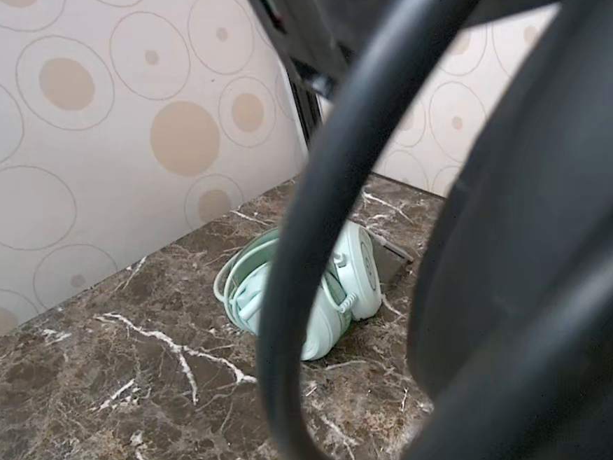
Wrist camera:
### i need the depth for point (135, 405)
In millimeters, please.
509

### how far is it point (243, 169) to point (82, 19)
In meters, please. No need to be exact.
0.28

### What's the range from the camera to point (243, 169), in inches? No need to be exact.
35

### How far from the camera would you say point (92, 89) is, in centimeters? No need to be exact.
74

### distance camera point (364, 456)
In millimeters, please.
379

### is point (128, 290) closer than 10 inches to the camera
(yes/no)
no

